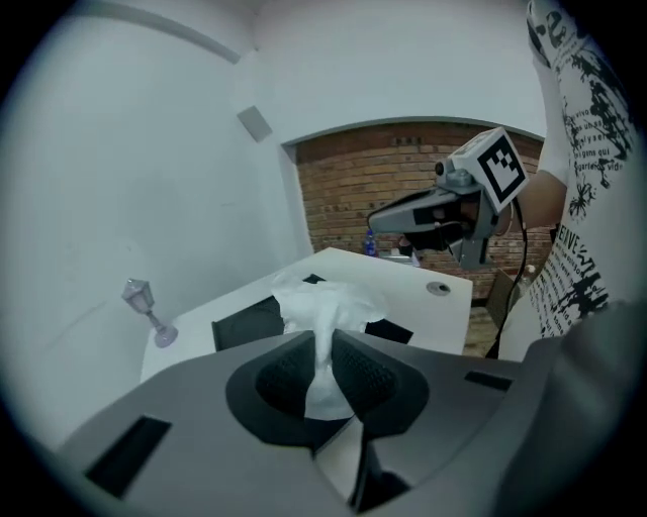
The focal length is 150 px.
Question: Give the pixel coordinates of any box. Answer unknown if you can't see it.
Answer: (247,321)

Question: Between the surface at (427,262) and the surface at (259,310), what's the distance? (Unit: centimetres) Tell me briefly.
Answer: Estimated: 135.1 centimetres.

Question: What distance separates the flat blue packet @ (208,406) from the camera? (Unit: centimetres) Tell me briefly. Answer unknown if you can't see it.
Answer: unknown

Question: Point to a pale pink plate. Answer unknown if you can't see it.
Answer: unknown

